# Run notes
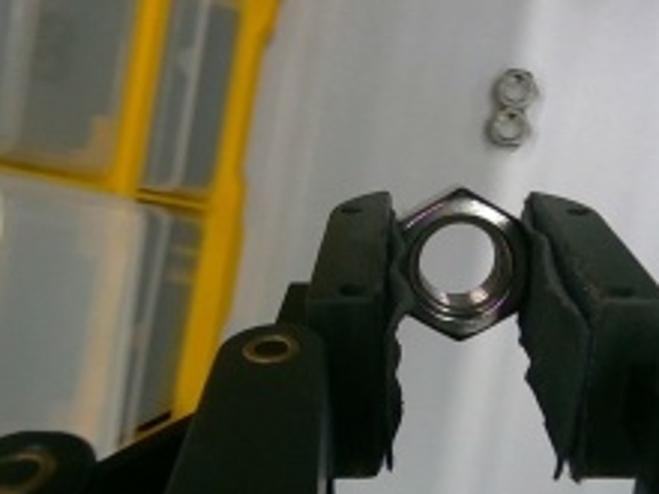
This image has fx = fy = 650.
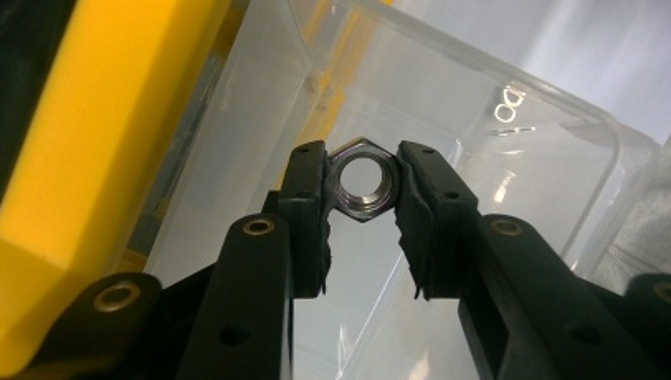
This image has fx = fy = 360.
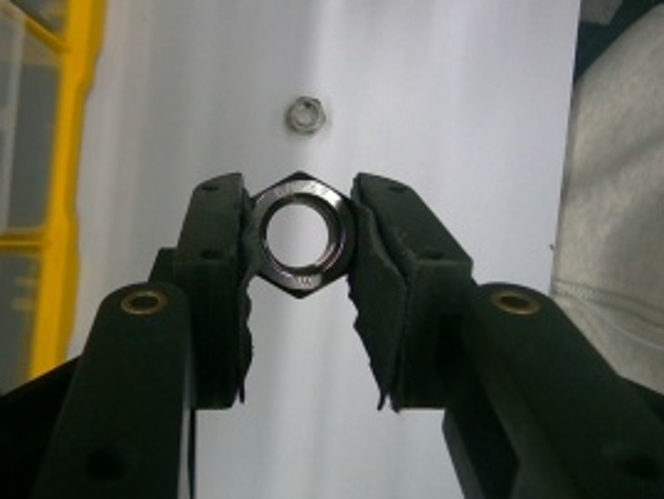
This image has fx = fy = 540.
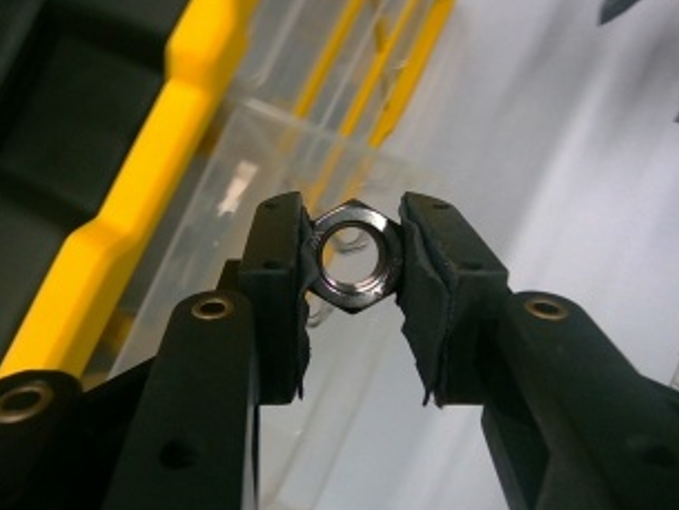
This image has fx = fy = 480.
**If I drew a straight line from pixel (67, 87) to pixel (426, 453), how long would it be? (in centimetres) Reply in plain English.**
The Euclidean distance from pixel (67, 87) to pixel (426, 453) measures 38.7 centimetres.

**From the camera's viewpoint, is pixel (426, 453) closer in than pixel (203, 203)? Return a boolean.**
False

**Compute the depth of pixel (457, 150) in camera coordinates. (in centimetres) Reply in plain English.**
Looking through the camera, pixel (457, 150) is about 45.5 centimetres away.

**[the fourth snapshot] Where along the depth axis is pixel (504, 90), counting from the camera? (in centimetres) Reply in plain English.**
Pixel (504, 90) sits 45.6 centimetres from the camera.

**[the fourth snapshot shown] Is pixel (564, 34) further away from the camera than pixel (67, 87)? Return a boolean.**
True

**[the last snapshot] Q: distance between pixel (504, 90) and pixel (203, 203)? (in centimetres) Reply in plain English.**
Straight-line distance, pixel (504, 90) to pixel (203, 203): 37.5 centimetres.

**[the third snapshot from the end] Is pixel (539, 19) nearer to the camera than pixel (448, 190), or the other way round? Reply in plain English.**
For pixel (448, 190) versus pixel (539, 19), closer to the camera is pixel (448, 190).

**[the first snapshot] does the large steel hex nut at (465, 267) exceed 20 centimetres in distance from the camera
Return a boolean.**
True

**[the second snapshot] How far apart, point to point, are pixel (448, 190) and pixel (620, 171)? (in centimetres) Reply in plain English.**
The distance separating pixel (448, 190) and pixel (620, 171) is roughly 36.6 centimetres.

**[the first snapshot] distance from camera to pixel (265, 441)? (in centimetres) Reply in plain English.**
From the lens, pixel (265, 441) is about 6.4 centimetres away.

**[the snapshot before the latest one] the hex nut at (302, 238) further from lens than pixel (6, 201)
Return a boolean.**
True

